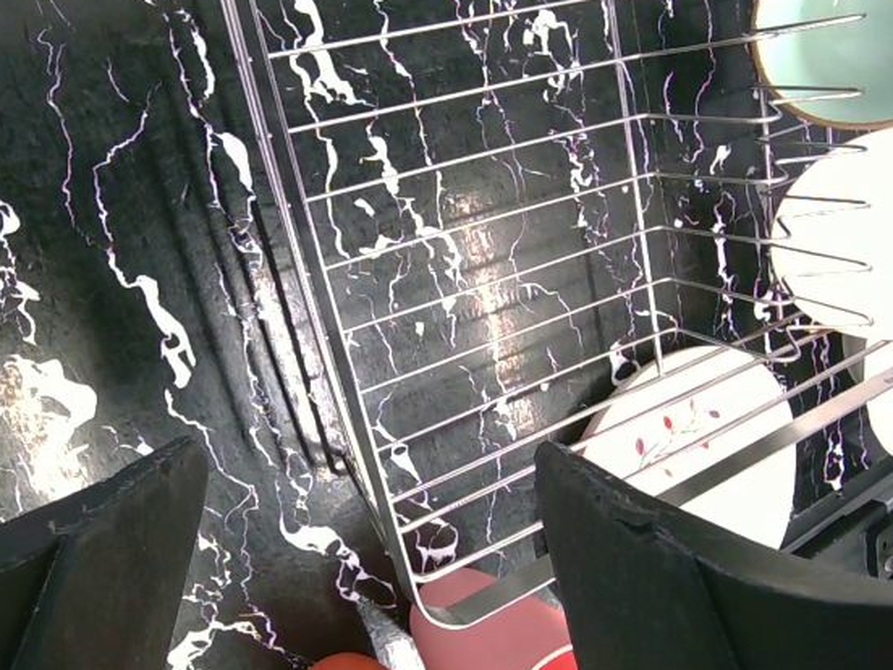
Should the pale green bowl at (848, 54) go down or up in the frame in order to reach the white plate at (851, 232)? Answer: down
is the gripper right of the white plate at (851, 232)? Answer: no
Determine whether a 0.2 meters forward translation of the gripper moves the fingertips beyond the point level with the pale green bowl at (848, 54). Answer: no
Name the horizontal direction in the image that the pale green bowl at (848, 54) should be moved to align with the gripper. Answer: left
